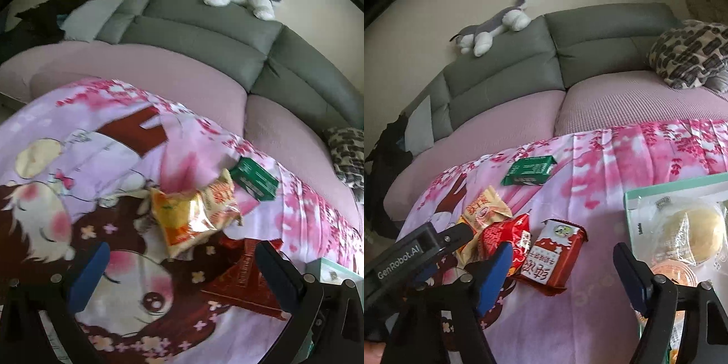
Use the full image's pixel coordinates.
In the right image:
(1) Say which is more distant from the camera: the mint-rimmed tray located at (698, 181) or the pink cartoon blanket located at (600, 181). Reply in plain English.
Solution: Of the mint-rimmed tray located at (698, 181) and the pink cartoon blanket located at (600, 181), the one with the larger depth is the pink cartoon blanket.
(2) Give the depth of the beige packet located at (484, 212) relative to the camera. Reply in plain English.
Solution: The camera is separated from the beige packet located at (484, 212) by 0.199 m.
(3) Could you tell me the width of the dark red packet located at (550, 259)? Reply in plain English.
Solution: The dark red packet located at (550, 259) has a width of 0.044 m.
